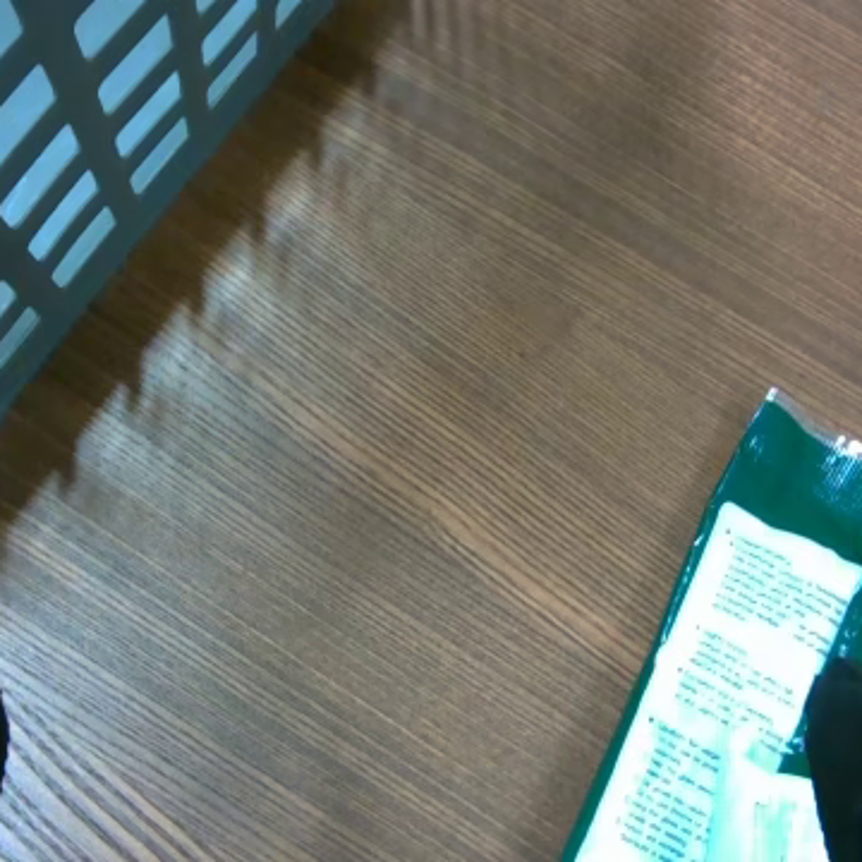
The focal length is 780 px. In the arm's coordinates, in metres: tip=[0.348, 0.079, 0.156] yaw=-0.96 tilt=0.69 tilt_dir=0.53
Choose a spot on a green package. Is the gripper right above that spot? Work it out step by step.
Green package: pixel (848, 563)
Where the gripper would land: (372, 647)
Error right in the picture ≈ 0.161 m
Error up in the picture ≈ 0.030 m
Picture right, in the arm's axes = (cos(yaw), sin(yaw)) = (cos(-0.96), sin(-0.96)) = (0.574, -0.819)
Picture up, in the arm's axes = (-sin(yaw), cos(yaw)) = (0.819, 0.574)
Move = error right × picture right + error up × picture up = 0.161 × (0.574, -0.819) + 0.030 × (0.819, 0.574) = (0.117, -0.115) m
Goal = tip + move = (0.348, 0.079) + (0.117, -0.115) = (0.465, -0.036) m
Distance to move = √(0.117² + (-0.115)²) = 0.164 m
Lined up (within 0.02 m)? 0.164 ≥ 0.02, so no
